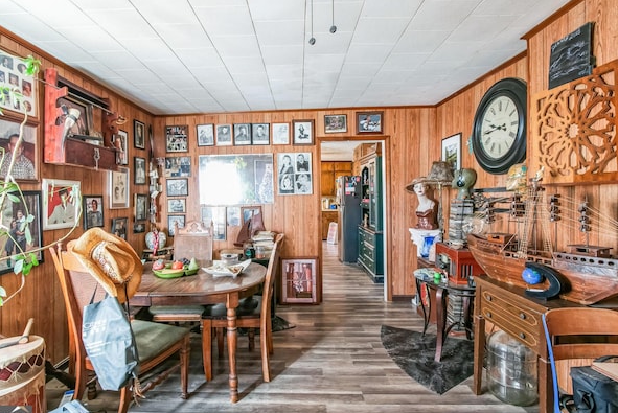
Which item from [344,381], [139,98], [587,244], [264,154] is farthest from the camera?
[264,154]

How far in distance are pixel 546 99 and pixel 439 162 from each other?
1.51 meters

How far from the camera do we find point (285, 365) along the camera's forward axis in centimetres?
265

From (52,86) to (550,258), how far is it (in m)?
3.73

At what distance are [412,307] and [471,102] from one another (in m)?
2.53

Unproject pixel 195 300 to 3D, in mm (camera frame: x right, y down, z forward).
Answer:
(-802, 659, 2155)

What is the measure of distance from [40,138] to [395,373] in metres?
3.40

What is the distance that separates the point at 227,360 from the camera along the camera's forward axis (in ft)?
9.01

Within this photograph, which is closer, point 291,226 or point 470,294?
point 470,294

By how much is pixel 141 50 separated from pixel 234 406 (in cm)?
277

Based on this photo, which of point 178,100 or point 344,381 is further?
point 178,100

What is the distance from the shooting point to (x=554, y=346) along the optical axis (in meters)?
1.54

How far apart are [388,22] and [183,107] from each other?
9.13 feet

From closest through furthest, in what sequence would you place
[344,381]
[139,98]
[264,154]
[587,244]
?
[587,244] → [344,381] → [139,98] → [264,154]

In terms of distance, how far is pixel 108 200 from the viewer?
3268mm

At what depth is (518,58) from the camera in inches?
106

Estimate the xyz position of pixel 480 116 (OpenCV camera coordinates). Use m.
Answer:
(1.73, -0.91, 3.19)

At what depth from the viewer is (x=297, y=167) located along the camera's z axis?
424 cm

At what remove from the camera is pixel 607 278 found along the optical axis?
1.58 meters

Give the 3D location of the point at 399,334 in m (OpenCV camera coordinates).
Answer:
(0.93, 1.32, 3.24)

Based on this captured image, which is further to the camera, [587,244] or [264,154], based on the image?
[264,154]

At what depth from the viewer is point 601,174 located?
1.80m

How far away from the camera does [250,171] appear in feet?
13.9
